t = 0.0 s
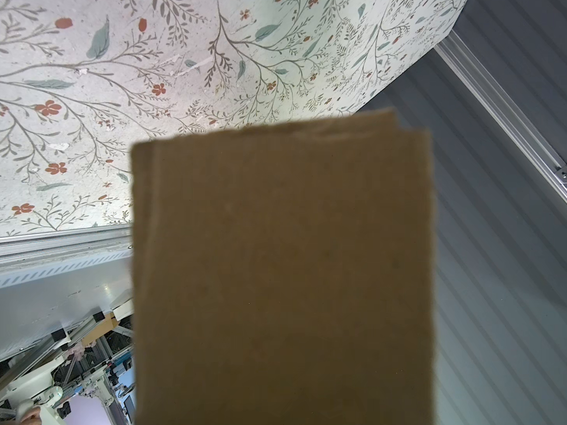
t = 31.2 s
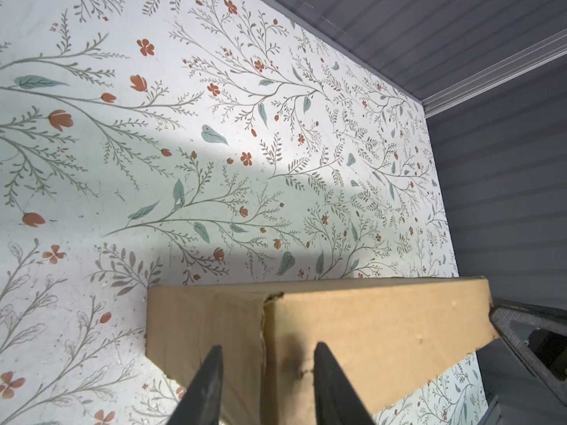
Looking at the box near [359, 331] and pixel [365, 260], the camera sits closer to the box near [359, 331].
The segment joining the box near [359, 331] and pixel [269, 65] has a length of 0.344 m.
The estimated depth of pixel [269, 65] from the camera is 0.361 m.
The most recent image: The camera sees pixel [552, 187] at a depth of 0.615 m.
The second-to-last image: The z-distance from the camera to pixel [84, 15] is 0.157 m.
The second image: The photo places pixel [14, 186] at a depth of 0.168 m.
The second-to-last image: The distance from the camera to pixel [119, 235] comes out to 0.446 m.
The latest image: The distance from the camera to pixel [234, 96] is 0.311 m.
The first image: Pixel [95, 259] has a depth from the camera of 0.464 m.
